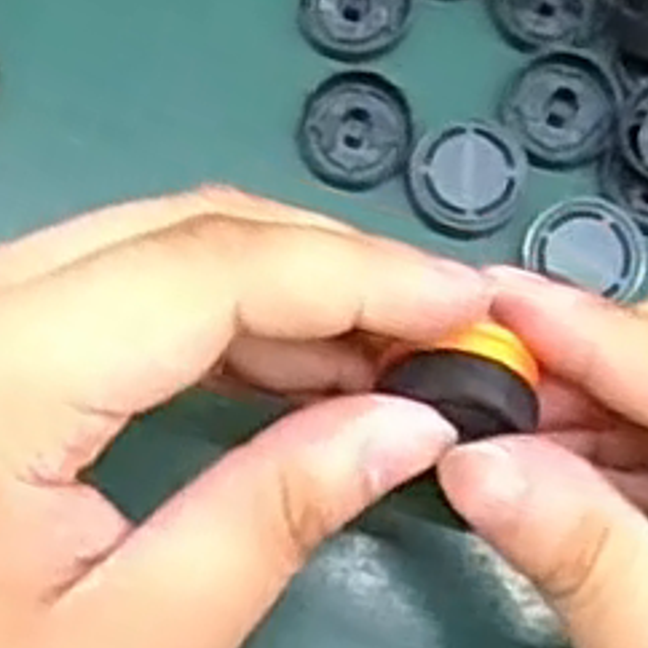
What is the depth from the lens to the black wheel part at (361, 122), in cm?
34.2
